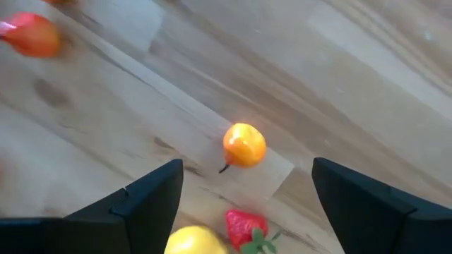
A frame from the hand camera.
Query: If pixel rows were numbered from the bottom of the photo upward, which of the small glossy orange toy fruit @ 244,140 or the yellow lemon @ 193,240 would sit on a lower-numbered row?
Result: the yellow lemon
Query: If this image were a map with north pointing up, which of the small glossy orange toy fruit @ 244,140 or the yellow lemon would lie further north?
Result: the small glossy orange toy fruit
